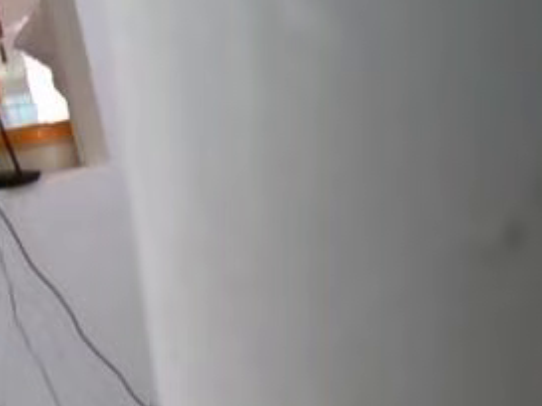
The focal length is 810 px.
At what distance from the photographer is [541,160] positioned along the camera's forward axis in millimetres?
43

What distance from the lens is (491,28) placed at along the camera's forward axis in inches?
1.65

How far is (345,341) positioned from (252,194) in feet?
0.035

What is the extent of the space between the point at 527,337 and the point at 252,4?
0.024 meters

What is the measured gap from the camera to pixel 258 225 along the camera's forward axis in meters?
0.049

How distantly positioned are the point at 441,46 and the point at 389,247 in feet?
0.037

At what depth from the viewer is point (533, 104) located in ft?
0.138

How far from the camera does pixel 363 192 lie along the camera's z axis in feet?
0.150

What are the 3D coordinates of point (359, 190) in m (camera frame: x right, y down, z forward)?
(0.005, -0.001, 0.046)

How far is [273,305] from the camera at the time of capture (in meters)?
0.050

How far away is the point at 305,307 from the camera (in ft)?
0.160

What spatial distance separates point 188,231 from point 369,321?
0.045 feet

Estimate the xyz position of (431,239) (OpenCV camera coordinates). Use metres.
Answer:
(0.009, 0.002, 0.045)

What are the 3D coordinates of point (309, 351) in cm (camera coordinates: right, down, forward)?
(0.2, 0.9, 5.0)

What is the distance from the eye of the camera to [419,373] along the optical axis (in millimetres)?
47

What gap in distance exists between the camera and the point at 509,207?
0.043 metres
